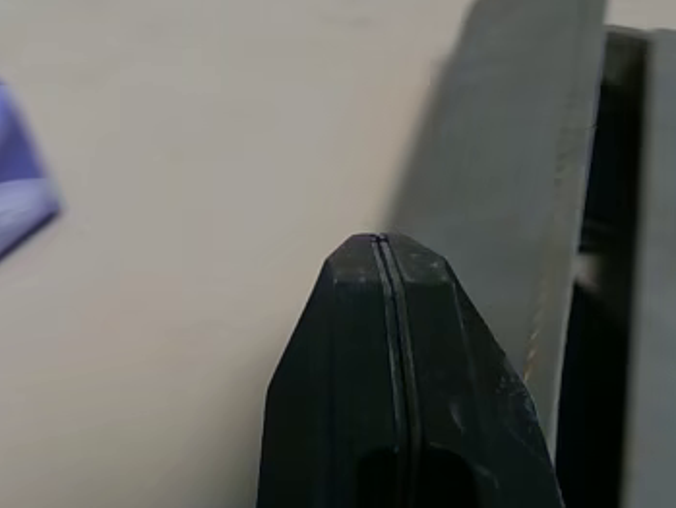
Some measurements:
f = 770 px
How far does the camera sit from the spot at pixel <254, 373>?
16.8cm
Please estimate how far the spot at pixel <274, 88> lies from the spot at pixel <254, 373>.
9.7cm
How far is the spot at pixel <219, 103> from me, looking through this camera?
22.4cm
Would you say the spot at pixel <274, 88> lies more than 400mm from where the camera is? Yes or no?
No
